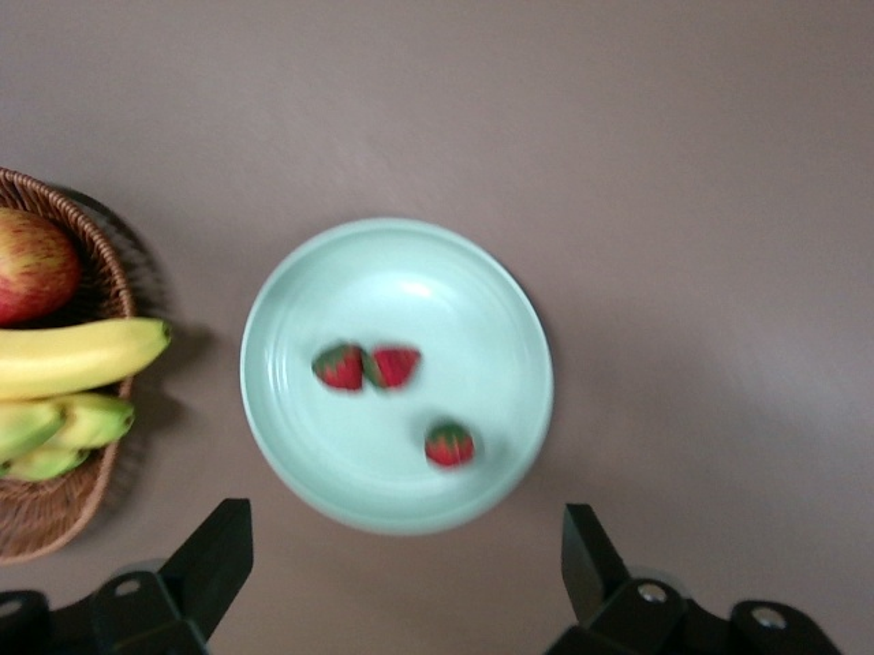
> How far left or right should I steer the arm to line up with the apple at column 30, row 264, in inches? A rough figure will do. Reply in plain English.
With respect to the gripper tips, the lateral displacement of the apple at column 30, row 264 is 9 inches left.
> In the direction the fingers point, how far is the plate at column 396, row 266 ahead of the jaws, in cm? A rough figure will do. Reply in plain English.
In the gripper's forward direction, the gap from the tips to the plate at column 396, row 266 measures 18 centimetres.
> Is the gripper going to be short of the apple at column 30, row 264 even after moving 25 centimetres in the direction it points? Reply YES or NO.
NO
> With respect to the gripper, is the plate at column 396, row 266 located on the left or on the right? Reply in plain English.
Horizontally, the plate at column 396, row 266 is offset from the gripper to the left.
